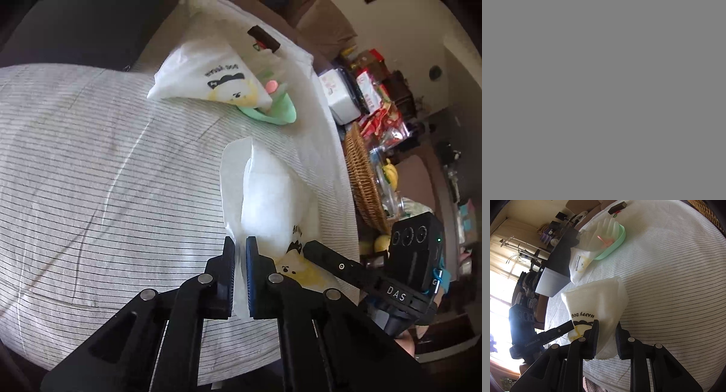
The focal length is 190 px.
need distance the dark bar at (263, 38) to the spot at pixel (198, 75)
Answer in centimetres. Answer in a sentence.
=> A string stretched from the dark bar at (263, 38) to the spot at pixel (198, 75) would measure 38.7 cm.
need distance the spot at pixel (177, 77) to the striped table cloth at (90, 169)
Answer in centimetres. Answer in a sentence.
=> A string stretched from the spot at pixel (177, 77) to the striped table cloth at (90, 169) would measure 11.1 cm.
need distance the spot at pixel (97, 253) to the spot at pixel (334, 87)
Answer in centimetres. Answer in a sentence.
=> A string stretched from the spot at pixel (97, 253) to the spot at pixel (334, 87) would measure 63.9 cm.
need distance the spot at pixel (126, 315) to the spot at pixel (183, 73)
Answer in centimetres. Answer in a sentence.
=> A string stretched from the spot at pixel (126, 315) to the spot at pixel (183, 73) would measure 18.5 cm.
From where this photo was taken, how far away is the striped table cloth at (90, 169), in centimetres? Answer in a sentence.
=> The striped table cloth at (90, 169) sits 10.5 cm from the camera.
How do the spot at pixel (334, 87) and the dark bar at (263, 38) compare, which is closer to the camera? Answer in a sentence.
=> Of the spot at pixel (334, 87) and the dark bar at (263, 38), the one in front from the camera's view is the dark bar at (263, 38).
